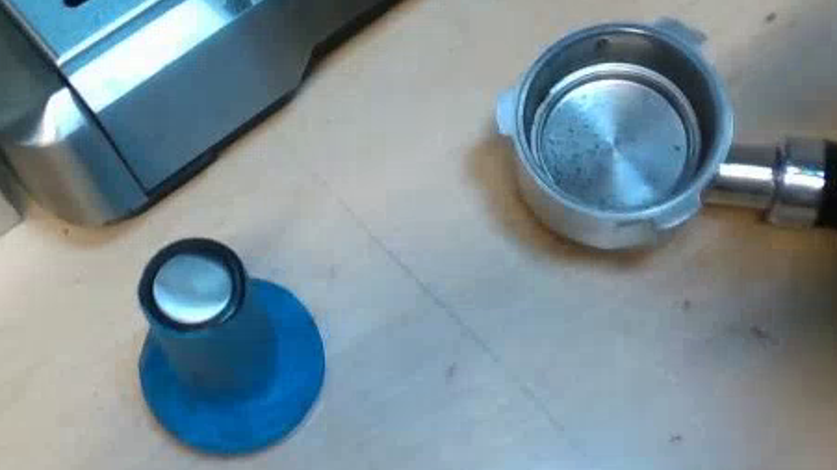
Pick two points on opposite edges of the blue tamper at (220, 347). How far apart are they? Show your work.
Actual span ≈ 4.9 cm
Endpoints: (143, 347), (321, 347)
Apparent span = 321 - 143 = 178 px
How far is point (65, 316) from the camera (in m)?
0.328
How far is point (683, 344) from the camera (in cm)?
32.8
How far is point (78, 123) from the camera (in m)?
0.294
